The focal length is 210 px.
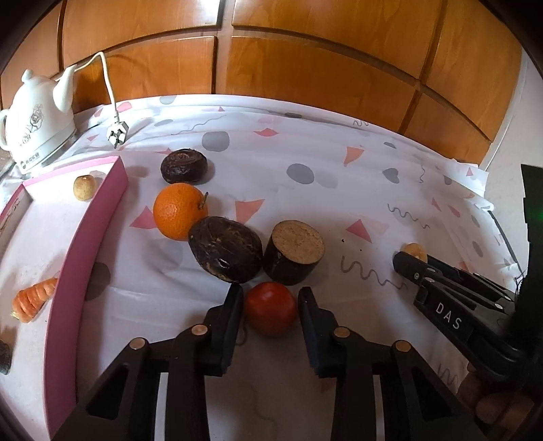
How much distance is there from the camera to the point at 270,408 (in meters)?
0.081

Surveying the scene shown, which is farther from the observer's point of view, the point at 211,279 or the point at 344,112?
the point at 344,112

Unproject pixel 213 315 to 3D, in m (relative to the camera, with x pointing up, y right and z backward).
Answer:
(-0.036, -0.026, -0.089)

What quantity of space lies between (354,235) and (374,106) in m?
0.320

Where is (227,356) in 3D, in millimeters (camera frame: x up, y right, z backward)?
(-48, -17, -73)

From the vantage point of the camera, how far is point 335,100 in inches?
12.33

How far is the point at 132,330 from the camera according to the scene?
0.297ft

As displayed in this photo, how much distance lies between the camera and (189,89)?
285 mm

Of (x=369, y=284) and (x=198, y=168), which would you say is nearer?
(x=369, y=284)

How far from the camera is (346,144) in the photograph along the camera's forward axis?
22.6cm

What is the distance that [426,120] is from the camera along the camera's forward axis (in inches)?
12.37

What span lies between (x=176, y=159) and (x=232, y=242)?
11.0 centimetres

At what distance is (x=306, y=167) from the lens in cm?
22.5

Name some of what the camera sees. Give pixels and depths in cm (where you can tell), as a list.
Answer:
- small round tomato-like fruit [270,312]: 10.0 cm
- orange carrot [34,299]
- dark brown rounded root [225,249]: 10.7 cm
- counter [305,189]: 20.2 cm
- small tan fruit [82,187]
- pink-walled white tray [87,244]

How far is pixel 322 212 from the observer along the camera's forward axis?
0.608ft

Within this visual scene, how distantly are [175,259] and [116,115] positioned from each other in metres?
0.242

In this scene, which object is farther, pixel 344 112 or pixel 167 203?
pixel 344 112

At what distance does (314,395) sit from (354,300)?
0.070 meters
